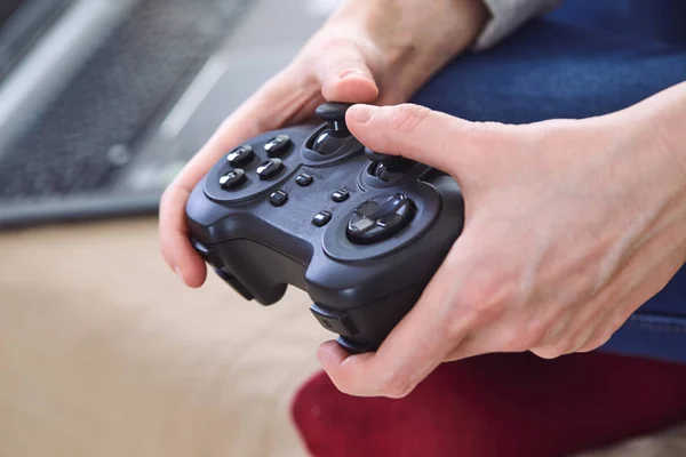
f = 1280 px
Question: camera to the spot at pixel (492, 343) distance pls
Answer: 48.8 cm

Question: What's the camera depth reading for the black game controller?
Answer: 49.3 cm

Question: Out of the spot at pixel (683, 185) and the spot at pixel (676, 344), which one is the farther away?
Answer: The spot at pixel (676, 344)

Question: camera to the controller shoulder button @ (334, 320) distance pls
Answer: 47.3 cm

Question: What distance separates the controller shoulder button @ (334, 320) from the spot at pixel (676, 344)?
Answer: 17.3 cm

